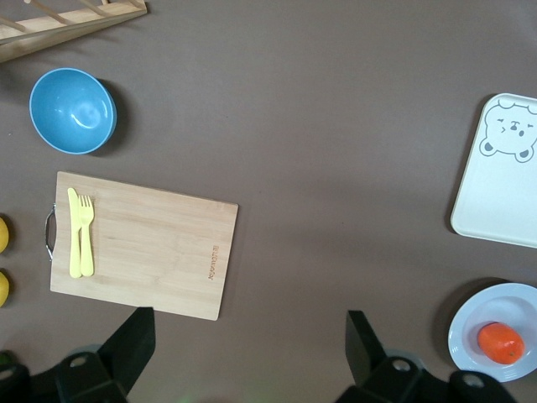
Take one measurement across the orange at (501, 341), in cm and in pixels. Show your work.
Actual size ≈ 7.2 cm
Opposite edges: (487, 356), (513, 330)
Size in pixels = √((513 - 487)² + (356 - 330)²) = 37 px
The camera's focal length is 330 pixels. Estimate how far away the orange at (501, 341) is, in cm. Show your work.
Distance = focal length × actual size / size in pixels = 330 × 7.2 / 37 = 64.2 cm
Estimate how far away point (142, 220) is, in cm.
60.1
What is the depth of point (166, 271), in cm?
62.2
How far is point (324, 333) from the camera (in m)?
0.67
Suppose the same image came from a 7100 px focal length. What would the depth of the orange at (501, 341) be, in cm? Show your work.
Distance = focal length × actual size / size in pixels = 7100 × 7.2 / 37 = 1381.6 cm
